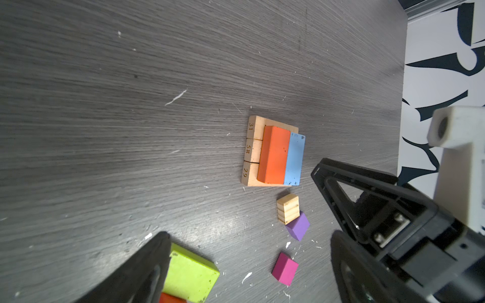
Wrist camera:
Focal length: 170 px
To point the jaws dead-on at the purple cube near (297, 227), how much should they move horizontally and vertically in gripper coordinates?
The alignment correction needed for the purple cube near (297, 227) in the gripper's own frame is 7.3cm right and 11.9cm down.
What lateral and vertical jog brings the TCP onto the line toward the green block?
Needs 4.9cm left and 8.2cm down to point at the green block.
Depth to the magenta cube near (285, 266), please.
Looks like 23.2cm.
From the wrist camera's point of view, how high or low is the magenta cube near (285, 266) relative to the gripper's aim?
15.5cm down.
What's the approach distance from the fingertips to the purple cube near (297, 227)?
10.4cm or so.
